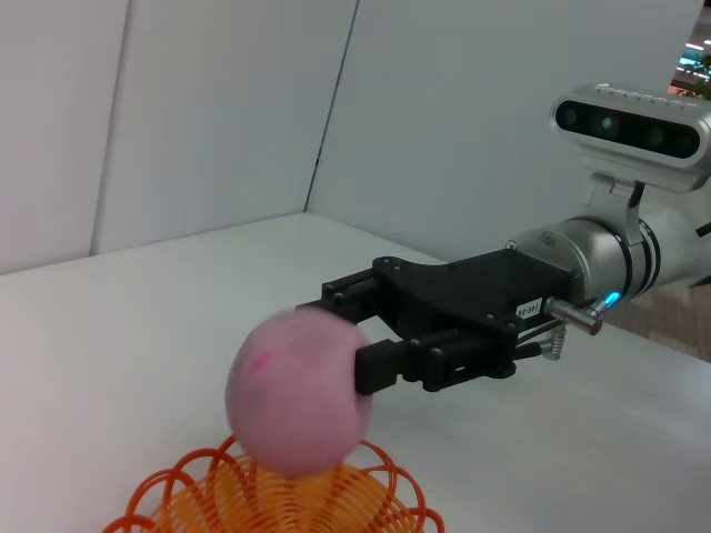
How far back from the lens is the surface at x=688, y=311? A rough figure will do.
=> The camera is 223 centimeters from the surface at x=688, y=311.
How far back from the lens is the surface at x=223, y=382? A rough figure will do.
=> The camera is 45 centimeters from the surface at x=223, y=382.
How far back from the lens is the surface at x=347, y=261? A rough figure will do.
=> The camera is 77 centimeters from the surface at x=347, y=261.
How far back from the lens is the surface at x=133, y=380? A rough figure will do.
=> The camera is 43 centimeters from the surface at x=133, y=380.
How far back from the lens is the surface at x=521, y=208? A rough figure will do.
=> The camera is 83 centimeters from the surface at x=521, y=208.
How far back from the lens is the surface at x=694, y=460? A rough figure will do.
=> The camera is 53 centimeters from the surface at x=694, y=460.
